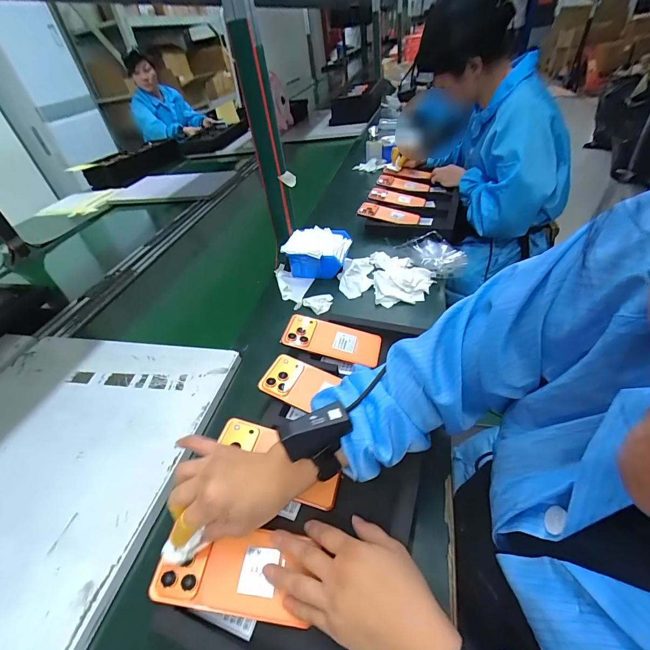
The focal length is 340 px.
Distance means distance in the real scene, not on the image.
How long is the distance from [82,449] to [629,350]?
59.9 cm

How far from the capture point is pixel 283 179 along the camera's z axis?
0.686 meters

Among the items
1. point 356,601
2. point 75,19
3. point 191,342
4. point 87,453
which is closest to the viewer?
point 356,601

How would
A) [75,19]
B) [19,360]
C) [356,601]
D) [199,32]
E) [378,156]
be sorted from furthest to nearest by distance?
1. [199,32]
2. [75,19]
3. [378,156]
4. [19,360]
5. [356,601]

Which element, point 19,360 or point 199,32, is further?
point 199,32

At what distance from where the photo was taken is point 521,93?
28.59 inches

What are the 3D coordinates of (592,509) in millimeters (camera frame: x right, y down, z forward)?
(162, 113, 209)

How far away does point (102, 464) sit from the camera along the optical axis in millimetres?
443

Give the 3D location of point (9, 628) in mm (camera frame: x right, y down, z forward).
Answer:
(-312, 301, 319)

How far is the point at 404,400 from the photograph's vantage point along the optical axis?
34.1 cm

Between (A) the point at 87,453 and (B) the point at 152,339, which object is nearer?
(A) the point at 87,453

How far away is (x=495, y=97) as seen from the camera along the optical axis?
73.8 cm

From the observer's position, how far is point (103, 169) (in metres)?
1.445

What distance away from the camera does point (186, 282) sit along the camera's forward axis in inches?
47.24

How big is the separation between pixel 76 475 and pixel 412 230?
80.1 centimetres

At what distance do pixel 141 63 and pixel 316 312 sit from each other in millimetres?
1485

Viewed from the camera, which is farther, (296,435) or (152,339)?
(152,339)

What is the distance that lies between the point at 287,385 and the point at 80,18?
215.9cm

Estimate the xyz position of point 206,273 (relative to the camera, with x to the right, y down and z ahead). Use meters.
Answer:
(-0.410, -0.176, 1.168)

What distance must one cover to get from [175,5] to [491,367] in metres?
2.333

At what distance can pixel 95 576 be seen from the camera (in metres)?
0.346

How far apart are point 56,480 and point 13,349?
0.366m

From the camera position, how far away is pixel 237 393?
19.94 inches
